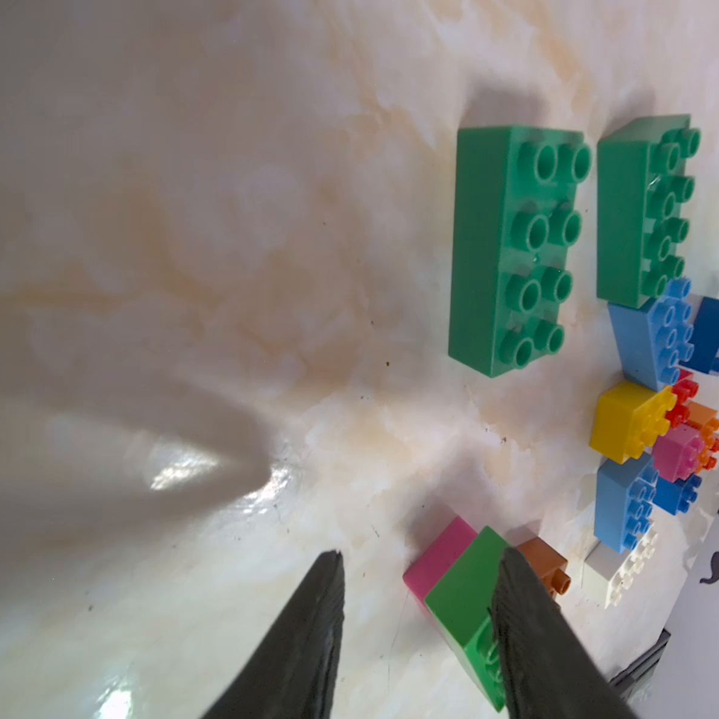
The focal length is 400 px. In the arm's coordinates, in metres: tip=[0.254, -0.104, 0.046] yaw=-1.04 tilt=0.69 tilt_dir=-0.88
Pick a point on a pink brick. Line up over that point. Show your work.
Pink brick: pixel (436, 563)
Where the gripper would land: (342, 496)
Gap right in the image ≈ 0.034 m
Gap up in the image ≈ -0.044 m
Image right, in the arm's axes = (cos(yaw), sin(yaw)) = (cos(-1.04), sin(-1.04)) = (0.506, -0.862)
Image up, in the arm's axes = (-sin(yaw), cos(yaw)) = (0.862, 0.506)
Move = gap right × image right + gap up × image up = 0.034 × (0.506, -0.862) + (-0.044) × (0.862, 0.506) = (-0.021, -0.052) m
New position = tip + move = (0.254, -0.104) + (-0.021, -0.052) = (0.233, -0.156) m
Length of the move = √((-0.021)² + (-0.052)²) = 0.056 m
Already lined up (within 0.02 m)? 0.056 ≥ 0.02, so no
